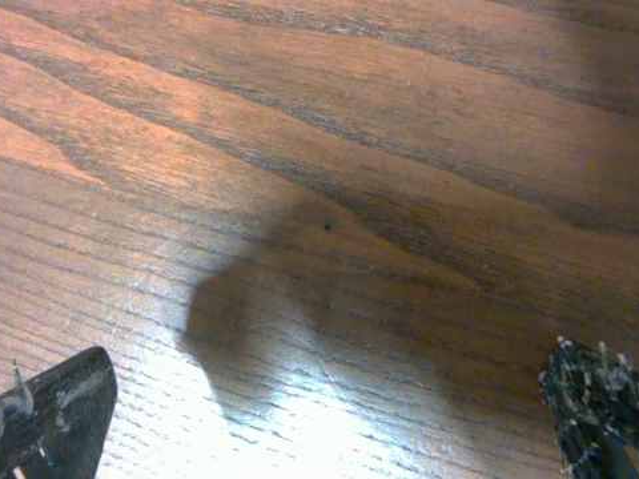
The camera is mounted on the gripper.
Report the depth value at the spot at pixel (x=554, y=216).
The z-distance from the camera to the spot at pixel (x=554, y=216) is 9.6 cm.
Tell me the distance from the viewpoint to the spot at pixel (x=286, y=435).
As far as I can tell, the spot at pixel (x=286, y=435) is 11.1 cm from the camera.
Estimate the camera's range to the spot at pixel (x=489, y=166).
Relative to the camera, the spot at pixel (x=489, y=166) sits at a depth of 9.9 cm.
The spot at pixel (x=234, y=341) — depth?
In camera coordinates, the spot at pixel (x=234, y=341) has a depth of 11.3 cm.
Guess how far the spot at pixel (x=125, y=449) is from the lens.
The z-distance from the camera to the spot at pixel (x=125, y=449) is 12.1 cm.
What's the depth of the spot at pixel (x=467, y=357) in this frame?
The distance between the lens and the spot at pixel (x=467, y=357) is 10.1 cm.
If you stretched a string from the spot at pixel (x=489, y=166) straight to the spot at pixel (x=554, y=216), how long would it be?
The spot at pixel (x=489, y=166) and the spot at pixel (x=554, y=216) are 1.8 cm apart.
